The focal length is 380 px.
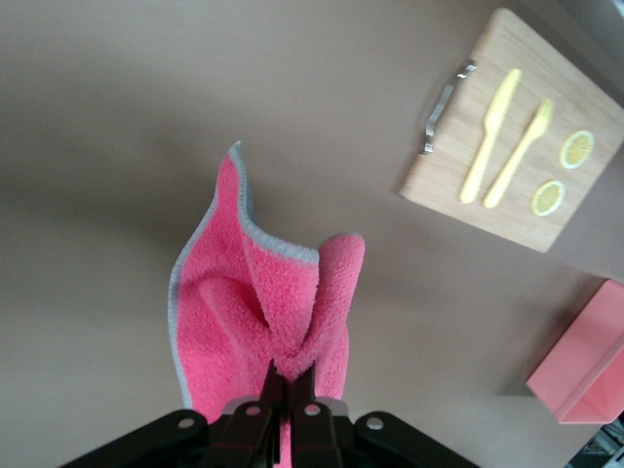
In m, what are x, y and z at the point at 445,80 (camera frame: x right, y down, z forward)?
(0.151, -0.183, 0.437)

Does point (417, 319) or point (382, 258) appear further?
point (417, 319)

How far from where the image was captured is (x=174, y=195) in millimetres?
392

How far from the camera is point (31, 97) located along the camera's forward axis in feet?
1.029

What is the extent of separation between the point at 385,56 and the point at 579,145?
1.177 ft

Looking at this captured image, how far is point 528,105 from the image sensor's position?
0.487 meters

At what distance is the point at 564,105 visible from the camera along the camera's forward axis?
20.05 inches

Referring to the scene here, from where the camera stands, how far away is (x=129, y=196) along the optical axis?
37.6cm

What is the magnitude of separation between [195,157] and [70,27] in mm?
141

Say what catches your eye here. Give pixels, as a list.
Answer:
- cloth (262, 312)

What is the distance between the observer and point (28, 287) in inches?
15.09

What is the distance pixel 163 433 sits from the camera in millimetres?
104

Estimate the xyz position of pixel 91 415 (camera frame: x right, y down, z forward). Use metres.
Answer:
(-0.290, 0.230, 0.485)

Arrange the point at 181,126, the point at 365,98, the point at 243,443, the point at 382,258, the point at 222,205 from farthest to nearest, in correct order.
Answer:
the point at 382,258 → the point at 365,98 → the point at 181,126 → the point at 222,205 → the point at 243,443

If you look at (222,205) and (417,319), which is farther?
(417,319)

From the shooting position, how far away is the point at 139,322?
446 mm

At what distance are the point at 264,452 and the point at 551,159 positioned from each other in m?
0.595

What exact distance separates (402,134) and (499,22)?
160 mm
